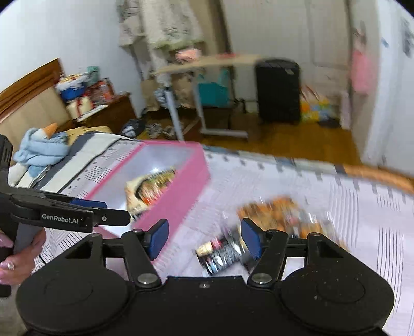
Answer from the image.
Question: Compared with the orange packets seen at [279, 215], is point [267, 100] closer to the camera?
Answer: No.

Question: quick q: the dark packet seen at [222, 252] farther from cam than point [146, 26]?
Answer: No.

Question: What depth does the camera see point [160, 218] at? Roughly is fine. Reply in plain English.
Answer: About 36 cm.

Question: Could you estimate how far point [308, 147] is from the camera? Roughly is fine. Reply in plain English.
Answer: I'd say 122 cm.

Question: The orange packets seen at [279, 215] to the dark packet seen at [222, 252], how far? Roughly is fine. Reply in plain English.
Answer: It's about 12 cm.

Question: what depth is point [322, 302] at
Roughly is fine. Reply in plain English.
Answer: Depth: 4 cm.

